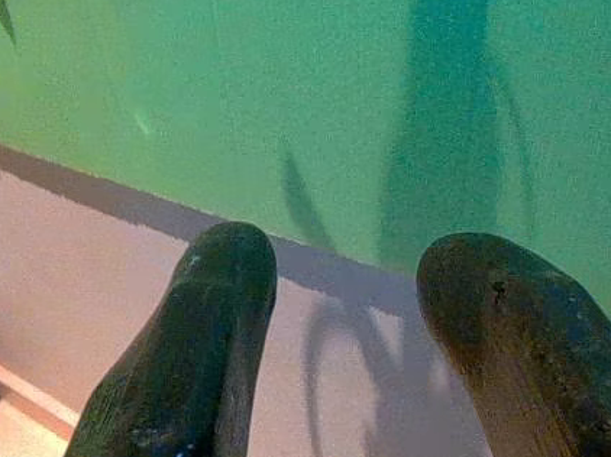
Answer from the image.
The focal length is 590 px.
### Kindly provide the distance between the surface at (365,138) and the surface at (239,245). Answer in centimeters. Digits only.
17.1

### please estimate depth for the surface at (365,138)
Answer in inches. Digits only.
10.1

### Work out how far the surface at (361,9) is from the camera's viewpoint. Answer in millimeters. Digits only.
221

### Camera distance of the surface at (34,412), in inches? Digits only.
36.6

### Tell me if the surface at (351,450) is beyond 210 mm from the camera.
Yes

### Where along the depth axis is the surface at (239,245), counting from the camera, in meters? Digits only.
0.094

